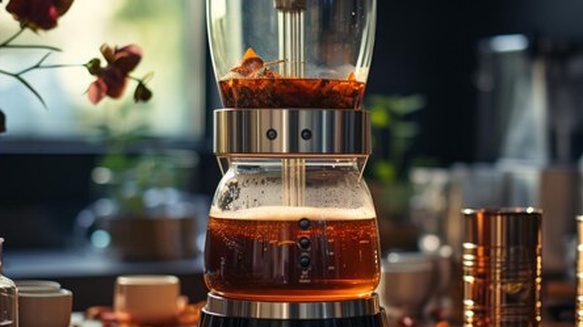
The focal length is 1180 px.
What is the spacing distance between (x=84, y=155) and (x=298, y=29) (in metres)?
2.35

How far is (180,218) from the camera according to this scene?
129 inches

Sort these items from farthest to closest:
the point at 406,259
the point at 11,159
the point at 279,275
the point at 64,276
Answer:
the point at 11,159 > the point at 64,276 > the point at 406,259 > the point at 279,275

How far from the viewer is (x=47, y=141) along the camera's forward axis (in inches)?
143

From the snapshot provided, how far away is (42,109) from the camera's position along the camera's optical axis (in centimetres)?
370

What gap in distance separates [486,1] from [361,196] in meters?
2.71

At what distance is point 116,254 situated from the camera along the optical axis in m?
3.21

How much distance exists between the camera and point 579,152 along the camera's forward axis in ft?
10.5

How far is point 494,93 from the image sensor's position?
3.46 m

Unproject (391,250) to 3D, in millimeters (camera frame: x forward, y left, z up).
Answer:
(2984, -254, -219)

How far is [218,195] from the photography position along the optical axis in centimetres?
138

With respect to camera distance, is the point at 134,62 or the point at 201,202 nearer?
the point at 134,62

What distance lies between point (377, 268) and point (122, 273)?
1.70 metres

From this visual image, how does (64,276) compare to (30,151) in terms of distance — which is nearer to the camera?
(64,276)

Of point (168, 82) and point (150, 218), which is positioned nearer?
point (150, 218)

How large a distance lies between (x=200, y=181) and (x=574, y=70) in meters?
1.26

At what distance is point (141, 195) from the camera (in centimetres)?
324

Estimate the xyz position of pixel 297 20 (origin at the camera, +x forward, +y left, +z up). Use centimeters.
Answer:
(137, -1, 17)

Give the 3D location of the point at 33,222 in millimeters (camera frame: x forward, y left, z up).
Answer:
(3583, 778, -178)

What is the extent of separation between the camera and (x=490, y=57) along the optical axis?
3465 millimetres

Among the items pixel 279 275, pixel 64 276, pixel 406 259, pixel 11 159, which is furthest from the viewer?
pixel 11 159

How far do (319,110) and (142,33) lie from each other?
259cm

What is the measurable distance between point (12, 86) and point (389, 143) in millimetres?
1267
